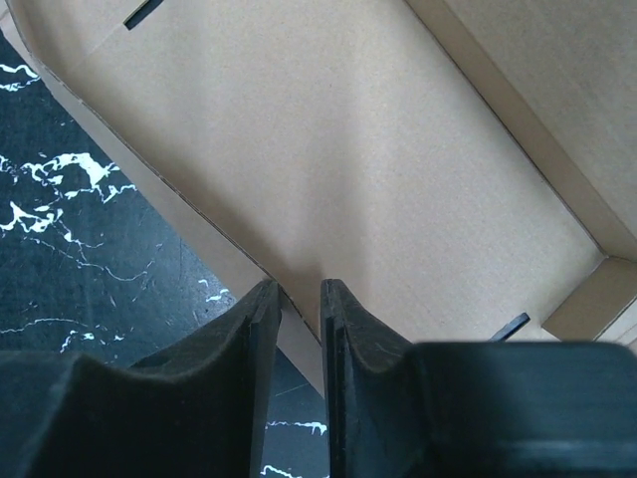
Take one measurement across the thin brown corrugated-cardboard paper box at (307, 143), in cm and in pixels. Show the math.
Physical size ≈ 12.8 cm
Edges: (193, 247), (429, 34)
Size in pixels = √((429 − 193)² + (247 − 34)²) = 318 px
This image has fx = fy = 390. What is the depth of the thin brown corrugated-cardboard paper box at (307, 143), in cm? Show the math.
Distance from the camera = focal length × physical size / size in pixels = 390 × 12.8 / 318 = 15.7 cm
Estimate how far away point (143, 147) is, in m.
0.159
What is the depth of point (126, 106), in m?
0.157
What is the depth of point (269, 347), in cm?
13.4
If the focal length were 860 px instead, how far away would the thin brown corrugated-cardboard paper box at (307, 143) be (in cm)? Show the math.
Distance from the camera = focal length × physical size / size in pixels = 860 × 12.8 / 318 = 34.6 cm
